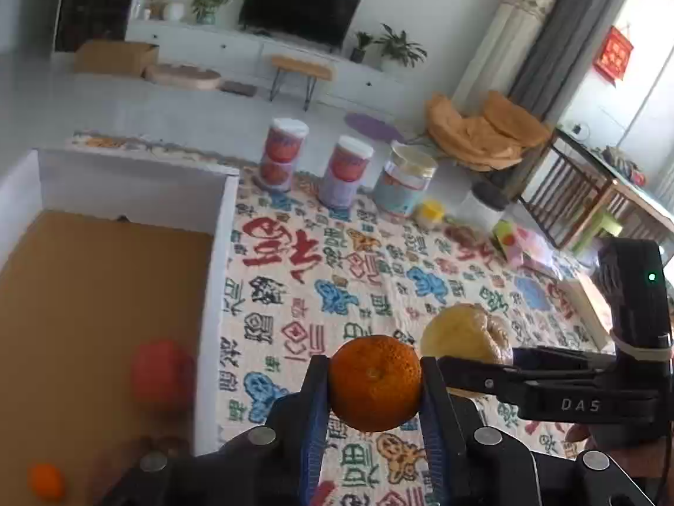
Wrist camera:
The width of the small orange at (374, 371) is 2.8 cm.
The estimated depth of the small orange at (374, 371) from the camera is 10.6 cm.
